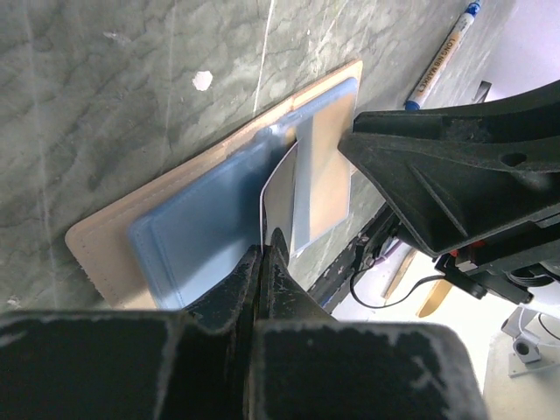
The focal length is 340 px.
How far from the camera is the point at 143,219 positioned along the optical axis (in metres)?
0.110

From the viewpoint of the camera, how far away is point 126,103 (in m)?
0.092

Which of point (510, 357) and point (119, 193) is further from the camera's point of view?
point (510, 357)

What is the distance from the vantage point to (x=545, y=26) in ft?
1.489

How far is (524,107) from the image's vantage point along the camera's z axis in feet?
0.544

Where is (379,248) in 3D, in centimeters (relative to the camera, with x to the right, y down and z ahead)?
(11.5, 4.2, 39.2)

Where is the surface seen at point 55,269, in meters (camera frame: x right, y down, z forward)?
(-0.066, 0.017, 0.099)

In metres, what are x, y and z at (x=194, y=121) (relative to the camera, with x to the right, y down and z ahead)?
(-0.028, -0.030, 0.114)

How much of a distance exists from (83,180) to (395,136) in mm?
139

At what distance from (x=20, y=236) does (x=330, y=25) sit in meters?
0.137

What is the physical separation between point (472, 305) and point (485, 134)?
887 mm

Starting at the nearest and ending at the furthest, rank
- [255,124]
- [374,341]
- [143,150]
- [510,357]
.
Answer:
[374,341] < [143,150] < [255,124] < [510,357]

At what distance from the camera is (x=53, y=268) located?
0.324 ft

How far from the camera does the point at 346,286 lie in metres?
0.408

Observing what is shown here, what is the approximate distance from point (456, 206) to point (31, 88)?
0.174 metres

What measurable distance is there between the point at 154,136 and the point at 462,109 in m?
0.158

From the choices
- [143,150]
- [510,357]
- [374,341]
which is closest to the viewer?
[374,341]

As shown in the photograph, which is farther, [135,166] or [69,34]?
[135,166]

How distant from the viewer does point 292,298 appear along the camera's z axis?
0.089 metres

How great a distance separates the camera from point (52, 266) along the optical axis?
0.322 feet

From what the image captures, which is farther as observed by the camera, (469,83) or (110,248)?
(469,83)

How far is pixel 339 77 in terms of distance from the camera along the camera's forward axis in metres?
0.168

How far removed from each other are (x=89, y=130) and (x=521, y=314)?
876 mm
